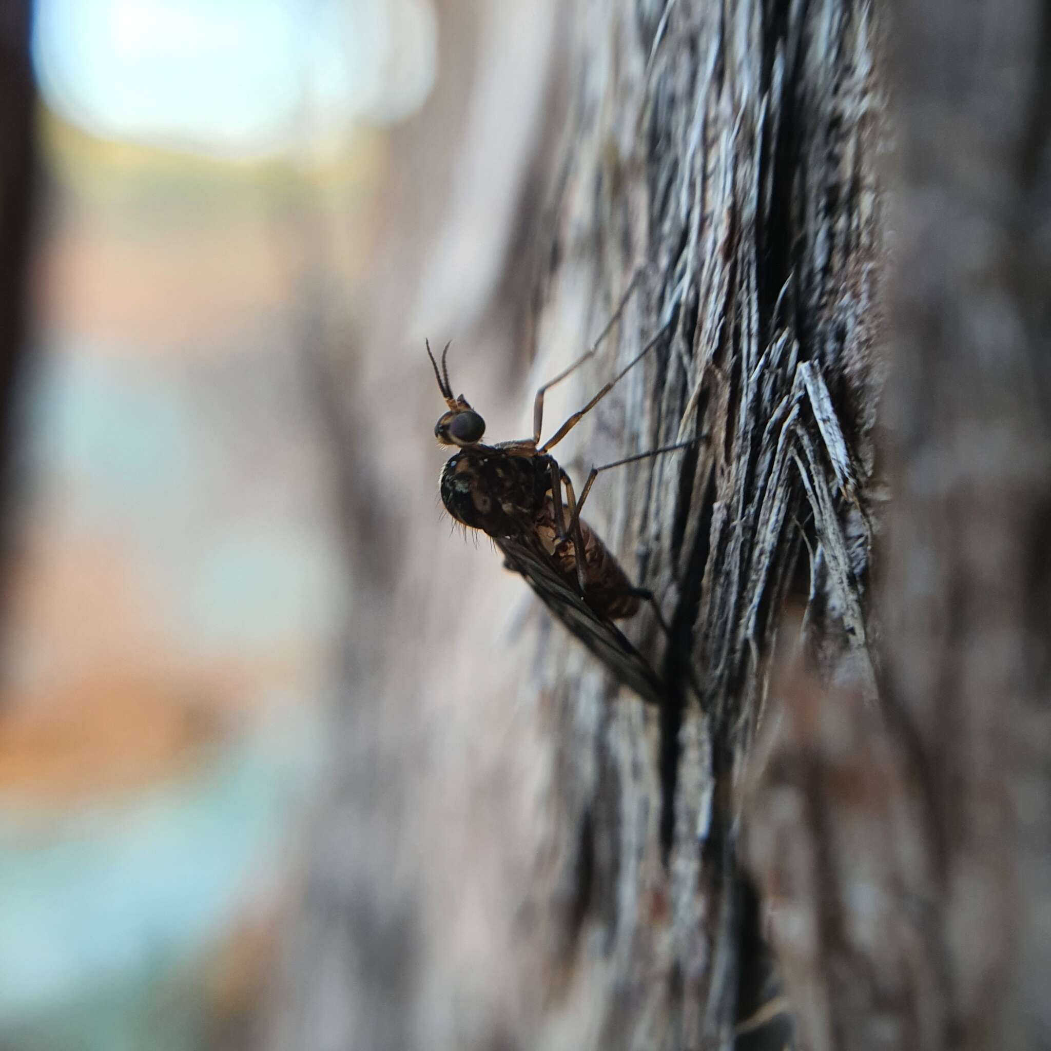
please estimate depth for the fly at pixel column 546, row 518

The fly at pixel column 546, row 518 sits about 3.4 cm away.

